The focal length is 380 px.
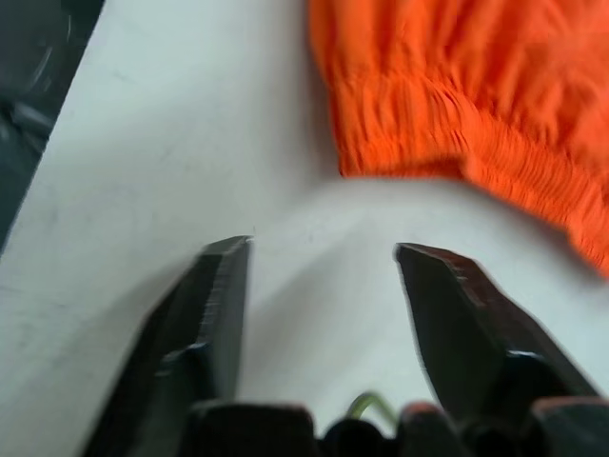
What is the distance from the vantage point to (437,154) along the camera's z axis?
0.121 meters

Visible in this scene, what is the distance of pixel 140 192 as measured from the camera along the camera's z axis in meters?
0.107

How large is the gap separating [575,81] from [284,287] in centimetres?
13.7

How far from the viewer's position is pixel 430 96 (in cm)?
11.8

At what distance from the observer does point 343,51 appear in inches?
4.30

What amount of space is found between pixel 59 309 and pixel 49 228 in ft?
0.071

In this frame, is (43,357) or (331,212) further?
(331,212)

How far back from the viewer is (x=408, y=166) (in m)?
0.128

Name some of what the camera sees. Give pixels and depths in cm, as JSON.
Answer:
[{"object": "pale worktop", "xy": [144, 162], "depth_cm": 10.7}, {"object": "orange shorts", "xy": [457, 95], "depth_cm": 12.3}]

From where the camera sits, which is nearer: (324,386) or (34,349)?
(34,349)

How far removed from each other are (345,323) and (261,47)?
0.098 m

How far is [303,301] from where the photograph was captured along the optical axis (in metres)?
0.130

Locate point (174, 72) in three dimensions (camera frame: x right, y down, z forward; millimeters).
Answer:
(-37, -45, 109)

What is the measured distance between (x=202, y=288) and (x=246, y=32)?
0.283 ft

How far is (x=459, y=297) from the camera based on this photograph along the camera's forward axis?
7.1 centimetres

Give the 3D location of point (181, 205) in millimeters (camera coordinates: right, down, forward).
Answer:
(-36, -7, 113)

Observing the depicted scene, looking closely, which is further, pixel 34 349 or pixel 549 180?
pixel 549 180

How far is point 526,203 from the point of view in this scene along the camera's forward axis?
148 millimetres
